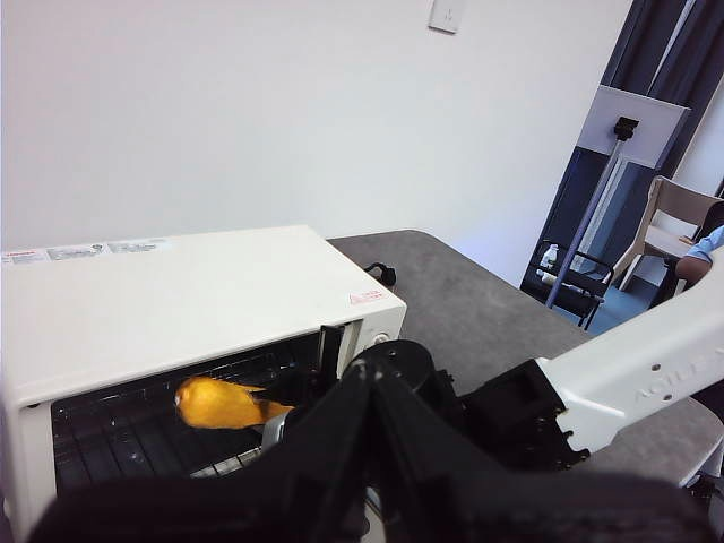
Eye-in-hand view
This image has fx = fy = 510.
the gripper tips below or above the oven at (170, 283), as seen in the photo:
Below
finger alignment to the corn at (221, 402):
Left by 0.122 m; down by 0.173 m
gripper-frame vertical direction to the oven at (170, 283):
Down
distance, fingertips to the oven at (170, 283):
0.408 m
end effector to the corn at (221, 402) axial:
0.248 m
